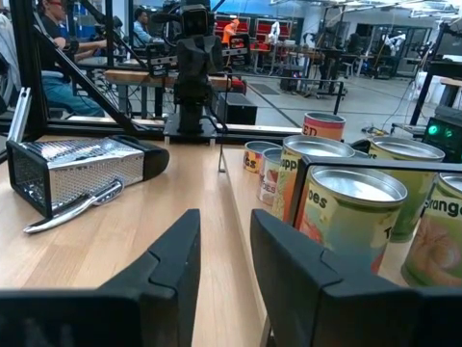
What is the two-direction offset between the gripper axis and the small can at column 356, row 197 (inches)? 3.7 inches right, 1.3 inches down
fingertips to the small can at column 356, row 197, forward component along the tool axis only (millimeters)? 97 millimeters
